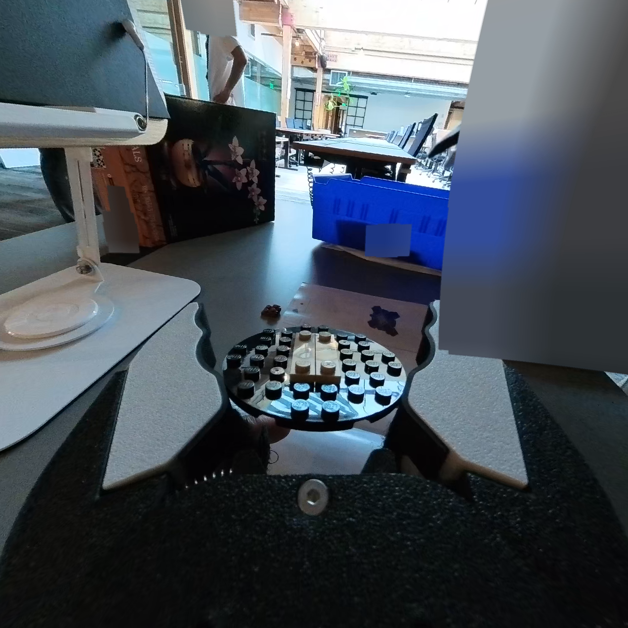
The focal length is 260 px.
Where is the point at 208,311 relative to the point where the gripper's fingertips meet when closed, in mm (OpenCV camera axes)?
(-115, 6, 141)

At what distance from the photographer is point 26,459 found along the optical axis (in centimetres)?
15.0

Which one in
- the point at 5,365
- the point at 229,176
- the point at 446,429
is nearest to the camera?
the point at 446,429

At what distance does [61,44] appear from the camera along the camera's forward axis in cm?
18.3

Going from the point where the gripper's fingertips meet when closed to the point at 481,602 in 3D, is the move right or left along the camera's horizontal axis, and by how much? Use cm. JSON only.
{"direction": "right", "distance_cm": 2.4}

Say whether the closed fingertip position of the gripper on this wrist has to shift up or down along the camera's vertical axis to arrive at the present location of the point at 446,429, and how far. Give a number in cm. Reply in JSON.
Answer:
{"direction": "down", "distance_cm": 3.7}

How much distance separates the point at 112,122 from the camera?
0.20 m

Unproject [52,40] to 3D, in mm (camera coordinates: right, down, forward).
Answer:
(-176, -184, 177)

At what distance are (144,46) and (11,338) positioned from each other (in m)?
0.28

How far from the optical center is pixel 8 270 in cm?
30.7

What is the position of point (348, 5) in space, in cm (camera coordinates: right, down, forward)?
(61.1, -541.4, 462.2)

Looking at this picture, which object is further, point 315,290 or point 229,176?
point 229,176

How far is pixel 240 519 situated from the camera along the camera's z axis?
47 mm

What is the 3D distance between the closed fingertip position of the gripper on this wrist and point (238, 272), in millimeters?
252

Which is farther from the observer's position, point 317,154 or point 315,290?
point 317,154

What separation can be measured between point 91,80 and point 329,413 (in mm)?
297

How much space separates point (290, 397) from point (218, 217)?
449mm

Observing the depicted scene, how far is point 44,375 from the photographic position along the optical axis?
19.3 cm

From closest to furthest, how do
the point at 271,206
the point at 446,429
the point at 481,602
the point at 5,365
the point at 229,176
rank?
the point at 481,602, the point at 446,429, the point at 5,365, the point at 229,176, the point at 271,206

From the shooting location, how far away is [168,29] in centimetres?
355.5

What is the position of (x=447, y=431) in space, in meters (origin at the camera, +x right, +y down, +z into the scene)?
(0.033, 0.029, 0.065)

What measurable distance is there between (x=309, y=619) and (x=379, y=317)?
0.930 ft

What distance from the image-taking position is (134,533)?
0.04 meters

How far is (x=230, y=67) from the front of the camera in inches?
64.84

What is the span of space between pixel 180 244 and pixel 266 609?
1.523 ft

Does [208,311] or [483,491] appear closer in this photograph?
[483,491]
